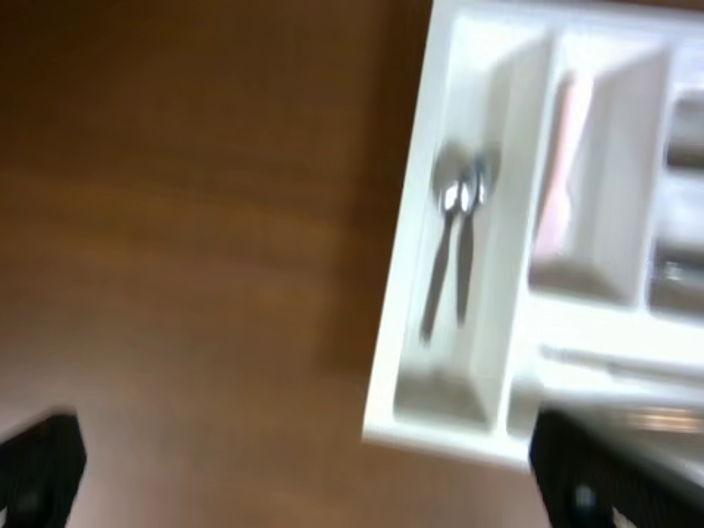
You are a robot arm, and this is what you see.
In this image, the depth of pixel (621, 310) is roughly 34.5 centimetres.
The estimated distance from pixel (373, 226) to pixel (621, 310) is 18.6 centimetres.
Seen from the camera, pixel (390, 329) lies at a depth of 33.5 centimetres.
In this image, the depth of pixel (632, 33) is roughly 35.8 centimetres.
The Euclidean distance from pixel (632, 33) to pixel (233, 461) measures 43.8 centimetres.
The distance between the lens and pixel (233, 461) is 37.2 centimetres.
